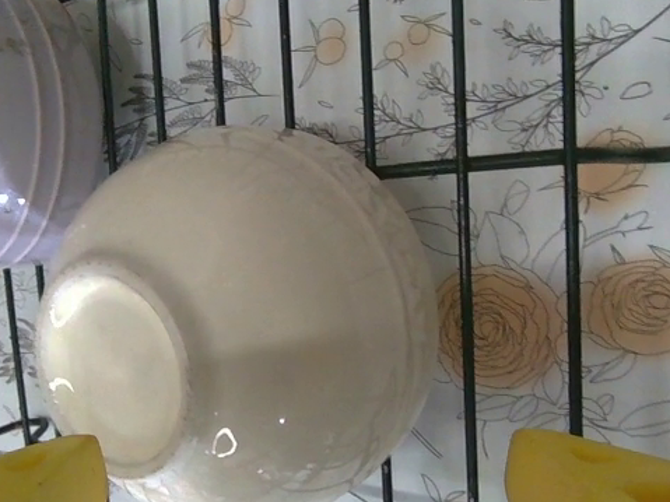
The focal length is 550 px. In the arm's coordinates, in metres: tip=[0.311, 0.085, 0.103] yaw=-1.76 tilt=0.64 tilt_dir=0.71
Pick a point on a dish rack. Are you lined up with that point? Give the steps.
Dish rack: pixel (569, 155)
Where the gripper would land if lowered vertically: (383, 396)
Error right in the image ≈ 0.035 m
Error up in the image ≈ 0.058 m
Image right, in the arm's axes = (cos(yaw), sin(yaw)) = (cos(-1.76), sin(-1.76)) = (-0.188, -0.982)
Image up, in the arm's axes = (-sin(yaw), cos(yaw)) = (0.982, -0.188)
Move = error right * image right + error up * image up = 0.035 * (-0.188, -0.982) + 0.058 * (0.982, -0.188) = (0.050, -0.045) m
Goal = tip + move = (0.311, 0.085) + (0.050, -0.045) = (0.361, 0.040) m
Distance to move = sqrt(0.050^2 + (-0.045)^2) = 0.067 m
Lined up (within 0.02 m)? 0.067 >= 0.02, so no
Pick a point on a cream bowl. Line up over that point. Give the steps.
Cream bowl: pixel (237, 316)
Where the gripper would land if lowered vertically: (383, 396)
Error right in the image ≈ -0.021 m
Error up in the image ≈ 0.021 m
Image right, in the arm's axes = (cos(yaw), sin(yaw)) = (cos(-1.76), sin(-1.76)) = (-0.188, -0.982)
Image up, in the arm's axes = (-sin(yaw), cos(yaw)) = (0.982, -0.188)
Move = error right * image right + error up * image up = -0.021 * (-0.188, -0.982) + 0.021 * (0.982, -0.188) = (0.025, 0.017) m
Goal = tip + move = (0.311, 0.085) + (0.025, 0.017) = (0.336, 0.102) m
Distance to move = sqrt(0.025^2 + 0.017^2) = 0.030 m
Lined up before moving (within 0.02 m)? 0.030 >= 0.02, so no
